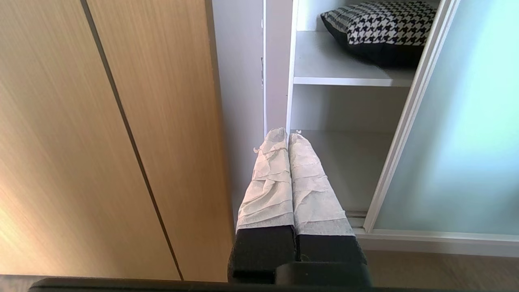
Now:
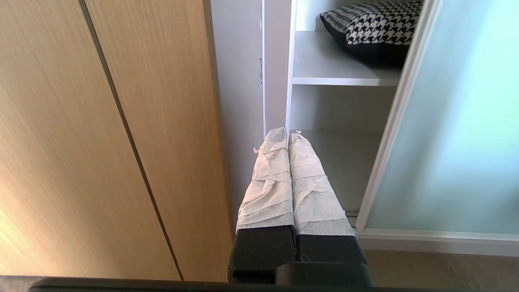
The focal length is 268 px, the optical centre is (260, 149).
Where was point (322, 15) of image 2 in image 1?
[322, 15]
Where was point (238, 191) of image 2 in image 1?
[239, 191]
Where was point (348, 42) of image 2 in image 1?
[349, 42]
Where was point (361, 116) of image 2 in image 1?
[361, 116]
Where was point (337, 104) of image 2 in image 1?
[338, 104]
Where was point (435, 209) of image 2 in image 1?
[436, 209]
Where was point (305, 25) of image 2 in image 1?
[306, 25]
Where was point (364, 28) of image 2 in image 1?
[365, 28]
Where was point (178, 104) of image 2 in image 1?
[179, 103]
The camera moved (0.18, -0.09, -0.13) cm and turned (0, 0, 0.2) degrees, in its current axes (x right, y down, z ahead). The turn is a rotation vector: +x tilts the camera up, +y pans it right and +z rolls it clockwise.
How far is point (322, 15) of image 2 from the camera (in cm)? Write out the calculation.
In image 1: (322, 15)
Lens distortion: small
With the camera's turn undone = (322, 15) rotated by (0, 0, -0.2) degrees = (322, 15)
Shift in x = 322 − 322 = 0 px, too small to triangulate
Depth ≈ 92.5 cm
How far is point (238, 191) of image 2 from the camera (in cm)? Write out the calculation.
In image 1: (239, 191)
Lens distortion: small
With the camera's turn undone = (239, 191) rotated by (0, 0, -0.2) degrees = (239, 191)
Shift in x = 239 − 238 = 1 px, too small to triangulate
Depth ≈ 67.8 cm
